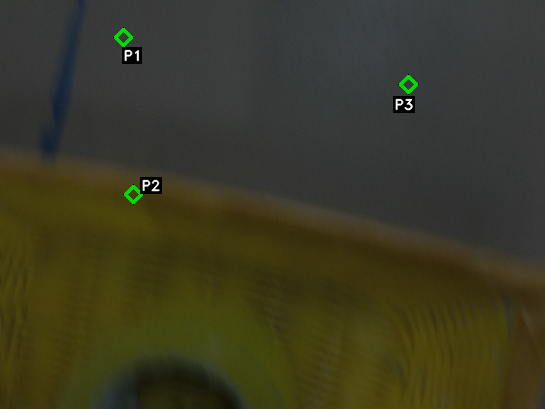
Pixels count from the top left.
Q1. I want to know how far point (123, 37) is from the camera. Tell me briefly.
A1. Estimated at 0.235 m.

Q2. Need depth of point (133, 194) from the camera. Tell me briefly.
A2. Depth: 0.163 m.

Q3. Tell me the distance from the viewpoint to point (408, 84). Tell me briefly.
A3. 0.227 m.

